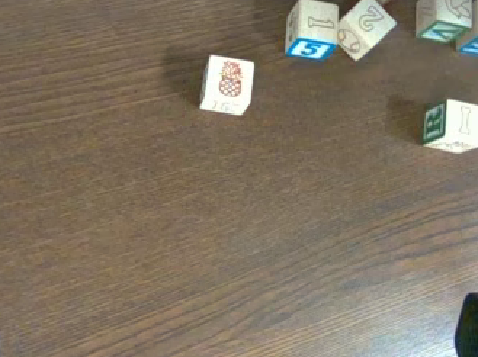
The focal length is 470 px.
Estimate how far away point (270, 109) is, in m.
0.346
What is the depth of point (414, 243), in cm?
34.4
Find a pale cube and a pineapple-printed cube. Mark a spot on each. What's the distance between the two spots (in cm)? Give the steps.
Pale cube: at (455, 118), depth ≈ 33.7 cm
Pineapple-printed cube: at (230, 73), depth ≈ 31.2 cm
Offset across the image ≈ 16.4 cm
Depth offset = 33.7 − 31.2 = 2.5 cm
Total distance = √(offset across the image² + depth offset²) = √(16.4² + 2.5²) = 16.6 cm
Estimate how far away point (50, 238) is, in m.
0.301
